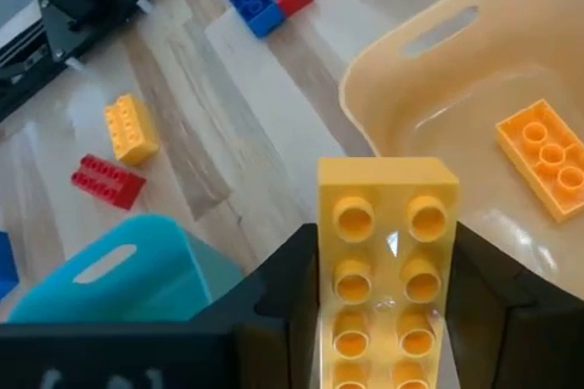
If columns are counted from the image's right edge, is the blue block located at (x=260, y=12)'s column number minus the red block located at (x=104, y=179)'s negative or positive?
negative
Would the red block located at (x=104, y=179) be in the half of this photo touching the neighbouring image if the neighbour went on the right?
no
